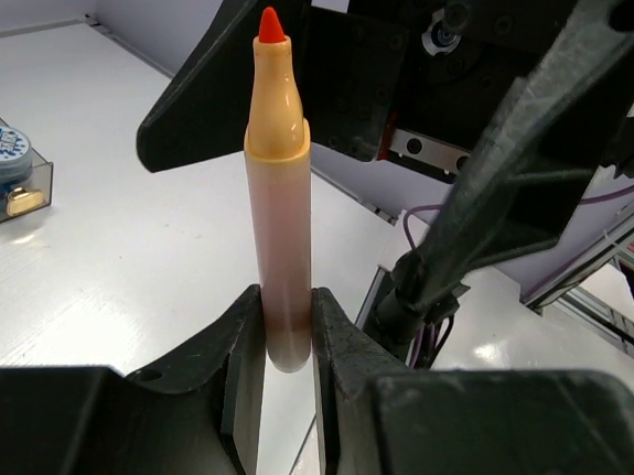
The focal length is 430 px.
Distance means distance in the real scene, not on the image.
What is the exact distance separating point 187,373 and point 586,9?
4.56 inches

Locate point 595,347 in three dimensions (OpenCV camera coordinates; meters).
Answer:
(0.528, 0.209, 0.817)

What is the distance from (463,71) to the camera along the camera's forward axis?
0.15 meters

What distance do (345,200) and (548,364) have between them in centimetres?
44.0

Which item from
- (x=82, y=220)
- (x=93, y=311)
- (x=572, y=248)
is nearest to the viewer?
(x=93, y=311)

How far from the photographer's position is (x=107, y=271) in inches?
18.79

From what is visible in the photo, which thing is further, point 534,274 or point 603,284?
point 603,284

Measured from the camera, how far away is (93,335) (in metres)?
0.42

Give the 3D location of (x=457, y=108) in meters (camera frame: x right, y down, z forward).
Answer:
(0.051, -0.047, 0.160)

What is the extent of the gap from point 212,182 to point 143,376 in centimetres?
61.0

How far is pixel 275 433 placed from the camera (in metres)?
0.12

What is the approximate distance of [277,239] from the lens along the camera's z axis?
10.7cm

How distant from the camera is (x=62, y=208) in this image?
0.51 m

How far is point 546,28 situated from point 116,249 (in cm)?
48.7

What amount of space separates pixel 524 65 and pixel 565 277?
72.6 centimetres

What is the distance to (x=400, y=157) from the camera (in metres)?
0.17

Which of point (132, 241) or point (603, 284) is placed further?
point (603, 284)

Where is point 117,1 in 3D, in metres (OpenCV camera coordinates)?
(-0.388, -0.458, 0.831)

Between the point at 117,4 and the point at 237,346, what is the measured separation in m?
0.96

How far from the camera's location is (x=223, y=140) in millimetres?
147

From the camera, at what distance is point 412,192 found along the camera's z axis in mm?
814

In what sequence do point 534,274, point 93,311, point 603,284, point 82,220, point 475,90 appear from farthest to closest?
point 603,284
point 534,274
point 82,220
point 93,311
point 475,90

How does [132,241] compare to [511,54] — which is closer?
[511,54]
